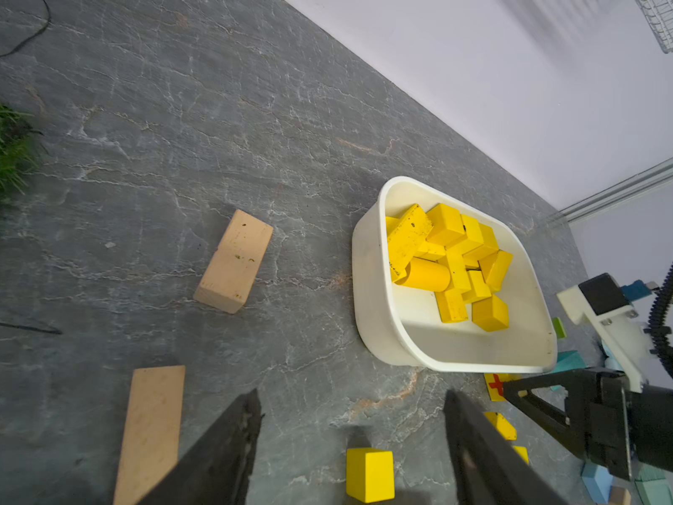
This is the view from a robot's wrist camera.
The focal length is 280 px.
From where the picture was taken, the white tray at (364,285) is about 0.242m away.
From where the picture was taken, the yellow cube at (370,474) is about 0.190m away.
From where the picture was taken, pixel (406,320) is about 0.289m away.
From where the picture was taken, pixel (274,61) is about 0.333m away.
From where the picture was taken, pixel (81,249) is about 0.175m away.
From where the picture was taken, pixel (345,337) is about 0.247m away.
